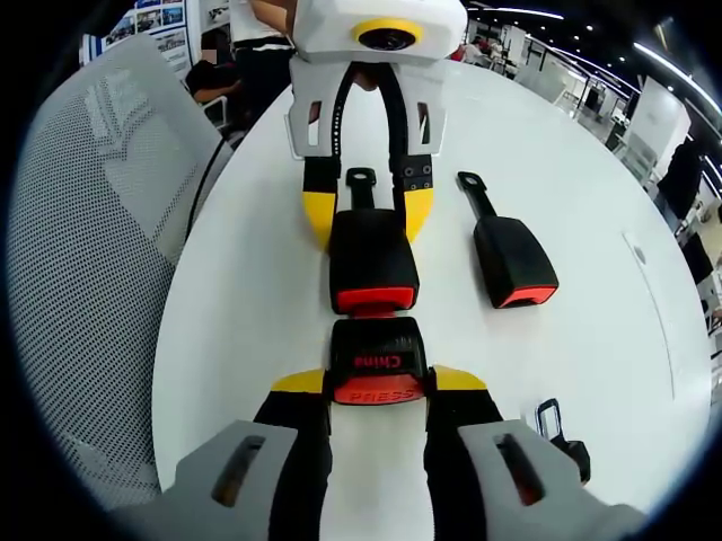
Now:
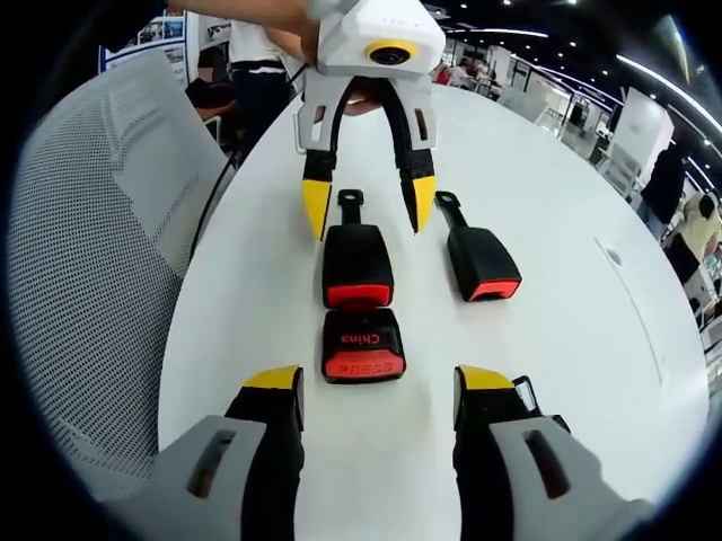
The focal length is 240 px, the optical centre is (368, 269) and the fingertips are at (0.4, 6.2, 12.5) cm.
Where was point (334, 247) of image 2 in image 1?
[342, 241]
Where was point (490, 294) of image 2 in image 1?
[522, 300]
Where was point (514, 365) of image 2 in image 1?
[542, 385]
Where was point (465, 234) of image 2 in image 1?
[495, 227]
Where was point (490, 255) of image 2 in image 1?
[524, 255]
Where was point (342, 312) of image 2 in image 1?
[354, 320]
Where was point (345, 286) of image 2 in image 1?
[358, 290]
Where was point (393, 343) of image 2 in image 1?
[416, 365]
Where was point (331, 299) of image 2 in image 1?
[341, 304]
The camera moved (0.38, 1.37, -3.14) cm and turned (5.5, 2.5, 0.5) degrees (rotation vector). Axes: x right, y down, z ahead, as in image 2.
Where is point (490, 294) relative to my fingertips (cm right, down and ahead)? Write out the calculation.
Same point in image 1: (522, 300)
Lens distortion: large, but it mostly cancels out here
Without the rotation = (522, 300) rotated by (-5.5, -2.5, -0.5) degrees = (510, 321)
Shift in y = 321 - 294 = 27 px
Pixels from centre = 321 - 269 = 52 px
Depth = (focal length * move down - pixels from centre * move ahead) / shift = (240 * 1.37 - 52 * (-3.14)) / 27 = (328.8 - (-163.28)) / 27 = 492.08 / 27 = 18.2 cm
Right of the camera ~ 10.2 cm
Down from the camera ~ 2.2 cm
From the fingertips = (right, down, depth) - fingertips = (10.2, 2.2, 18.2) - (0.4, 6.2, 12.5) = (9.8, -4.0, 5.7) cm
Between the fingers? no
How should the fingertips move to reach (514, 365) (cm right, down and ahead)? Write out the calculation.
Same point in image 1: (542, 385)
Lens distortion: too large to triangulate
Estimated depth ~ 15.2 cm
Right of the camera ~ 11.5 cm
Down from the camera ~ 7.6 cm
From the fingertips = (right, down, depth) - fingertips = (11.5, 7.6, 15.2) - (0.4, 6.2, 12.5) = (11.1, 1.4, 2.7) cm
Between the fingers? no
